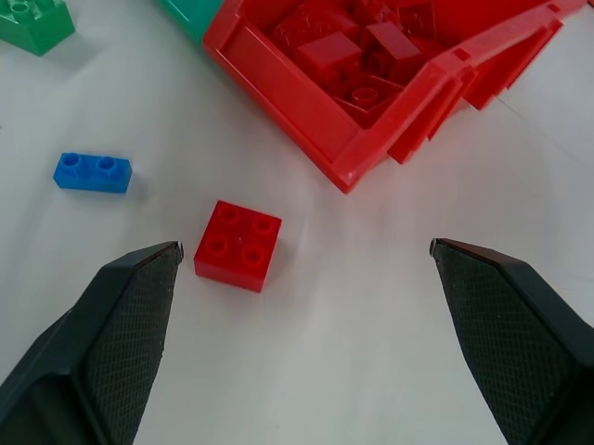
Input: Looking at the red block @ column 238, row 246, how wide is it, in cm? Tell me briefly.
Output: I'd estimate 3.3 centimetres.
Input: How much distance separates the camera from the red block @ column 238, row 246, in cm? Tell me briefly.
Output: About 16.8 centimetres.
